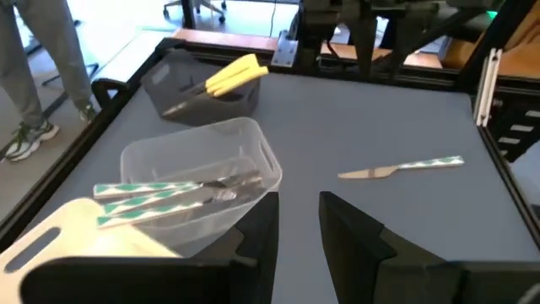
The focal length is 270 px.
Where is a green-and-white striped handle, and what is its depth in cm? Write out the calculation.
Position in the image: (139, 215)
Edges: (97, 223), (201, 205)
Size in pixels = √((201 - 97)² + (223 - 205)²) = 106 px
Physical size ≈ 11.2 cm
Depth = focal length × physical size / size in pixels = 270 × 11.2 / 106 = 28.5 cm
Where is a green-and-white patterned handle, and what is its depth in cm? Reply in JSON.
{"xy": [105, 190], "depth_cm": 30.6}
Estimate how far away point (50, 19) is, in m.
1.338
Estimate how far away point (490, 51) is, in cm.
54.1
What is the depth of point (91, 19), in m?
2.740
